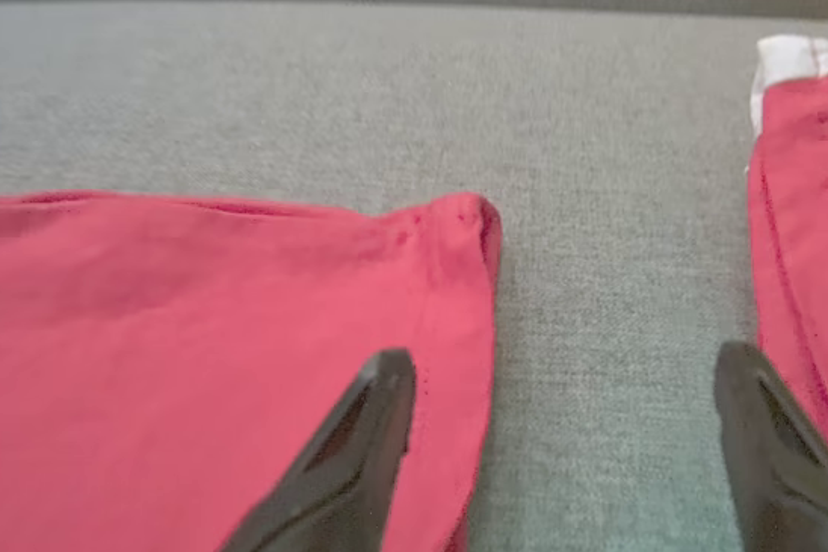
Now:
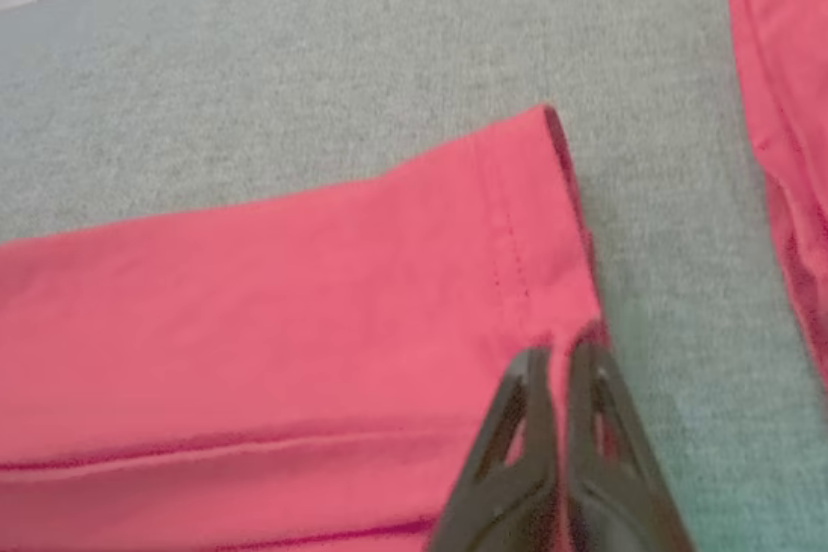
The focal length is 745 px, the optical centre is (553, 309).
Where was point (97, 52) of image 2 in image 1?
out of view
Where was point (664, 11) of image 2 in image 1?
[661, 189]
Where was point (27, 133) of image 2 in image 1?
out of view
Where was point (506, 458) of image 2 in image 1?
on the gripper
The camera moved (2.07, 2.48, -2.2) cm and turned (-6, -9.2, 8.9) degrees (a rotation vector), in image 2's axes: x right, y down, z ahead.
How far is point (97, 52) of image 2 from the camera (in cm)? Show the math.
In image 1: out of view, so can't triangulate
Depth ~ 24.8 cm
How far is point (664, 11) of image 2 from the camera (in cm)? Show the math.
In image 1: (661, 189)
Lens distortion: small
Without the rotation = (661, 189) rotated by (6, 9.2, -8.9) degrees = (763, 76)
Shift in x = 763 - 664 = 99 px
Pixels from centre = 763 - 553 = 210 px
Depth = (focal length * move right - pixels from centre * move ahead) / shift = (745 * 2.07 - 210 * (-2.2)) / 99 = (1542.15 - (-462)) / 99 = 2004.15 / 99 = 20.2 cm
